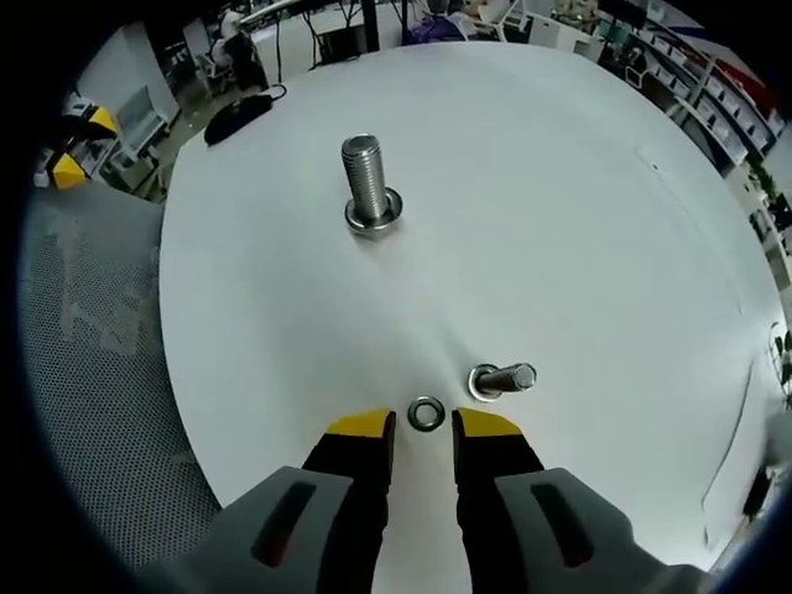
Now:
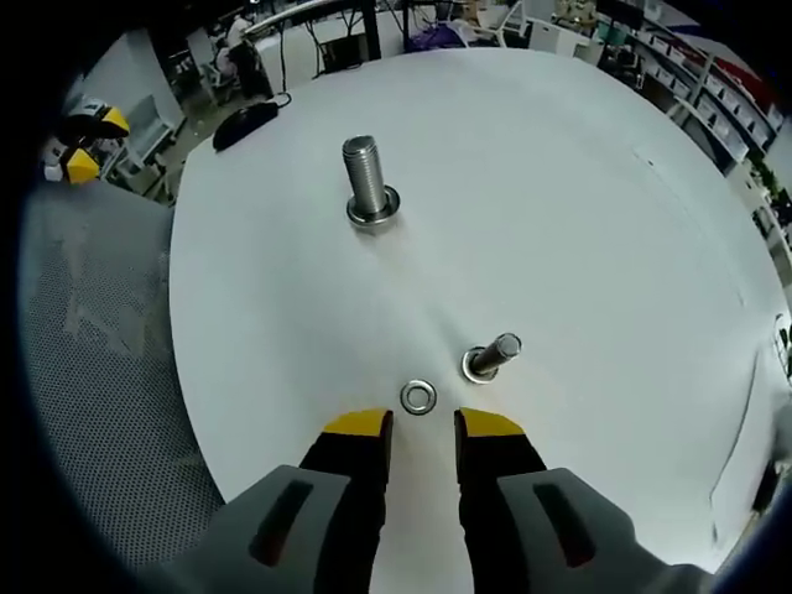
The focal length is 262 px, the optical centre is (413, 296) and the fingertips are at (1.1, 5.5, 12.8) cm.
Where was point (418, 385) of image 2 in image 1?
[426, 401]
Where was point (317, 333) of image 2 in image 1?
[314, 344]
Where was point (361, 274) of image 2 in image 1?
[361, 281]
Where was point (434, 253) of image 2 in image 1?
[438, 261]
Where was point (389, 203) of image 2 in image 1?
[390, 208]
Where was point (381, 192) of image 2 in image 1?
[383, 196]
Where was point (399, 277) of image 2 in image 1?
[399, 286]
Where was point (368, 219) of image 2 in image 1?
[367, 225]
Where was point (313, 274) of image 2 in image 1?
[309, 281]
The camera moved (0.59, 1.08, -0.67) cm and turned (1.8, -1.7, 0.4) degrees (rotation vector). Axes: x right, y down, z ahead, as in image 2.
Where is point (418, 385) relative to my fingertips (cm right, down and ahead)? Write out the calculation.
In image 1: (426, 401)
Lens distortion: small
With the camera's turn undone = (426, 401) rotated by (-1.8, 1.7, -0.4) degrees = (435, 411)
Disparity in y = 411 - 385 = 26 px
Pixels from centre = 411 - 296 = 115 px
Depth = (focal length × move down - pixels from centre × move ahead) / disparity = (262 × 1.08 - 115 × (-0.67)) / 26 = (282.96 - (-77.05)) / 26 = 360.01 / 26 = 13.8 cm
Right of the camera ≈ 0.3 cm
Down from the camera ≈ 4.9 cm
From the fingertips = (right, down, depth) - fingertips = (0.3, 4.9, 13.8) - (1.1, 5.5, 12.8) = (-0.8, -0.6, 1.0) cm
Between the fingers? maybe
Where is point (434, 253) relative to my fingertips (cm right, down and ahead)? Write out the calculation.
In image 1: (438, 261)
Lens distortion: small
With the camera's turn undone = (438, 261) rotated by (-1.8, 1.7, -0.4) degrees = (446, 269)
Disparity in y = 269 - 253 = 16 px
Pixels from centre = 269 - 296 = -27 px
Depth = (focal length × move down - pixels from centre × move ahead) / disparity = (262 × 1.08 - (-27) × (-0.67)) / 16 = (282.96 - 18.09) / 16 = 264.87 / 16 = 16.6 cm
Right of the camera = (x - centre x) × depth / focal length = (434 - 413) × 16.6 / 262 = 1.3 cm
Down from the camera = (y - centre y) × depth / focal length = (253 - 296) × 16.6 / 262 = -2.7 cm
From the fingertips = (right, down, depth) - fingertips = (1.3, -2.7, 16.6) - (1.1, 5.5, 12.8) = (0.2, -8.2, 3.8) cm
Between the fingers? no
